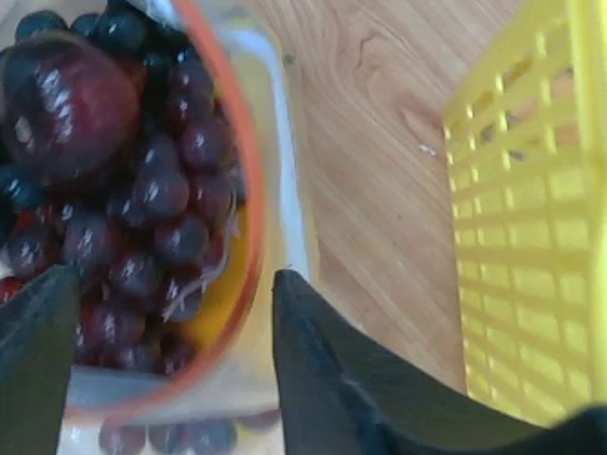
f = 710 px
Q1. What is the distance between the camera and the surface at (340, 150)? Reply in plain English.
A1. I'd estimate 40 centimetres.

Q2. What's the distance between the surface at (298, 84) and the surface at (189, 215)? Reply in plain English.
A2. The distance is about 19 centimetres.

Q3. What's the range from the camera to the surface at (298, 84)? Reply in plain English.
A3. Roughly 40 centimetres from the viewpoint.

Q4. At what distance from the camera does the surface at (277, 279) appear? Reply in plain English.
A4. It's about 15 centimetres away.

Q5. Going by depth from the camera, is the surface at (498, 17) the nearer one relative to the surface at (6, 339)? Return a boolean.
A5. False

Q6. Which one's further back, the surface at (189, 215) or the surface at (380, 173)? Reply in plain English.
A6. The surface at (380, 173) is further.

Q7. The surface at (340, 150) to the surface at (277, 279), how far? Reply in plain English.
A7. My estimate is 26 centimetres.

Q8. distance between the surface at (6, 339) and the surface at (380, 173)? Reply in plain English.
A8. approx 32 centimetres

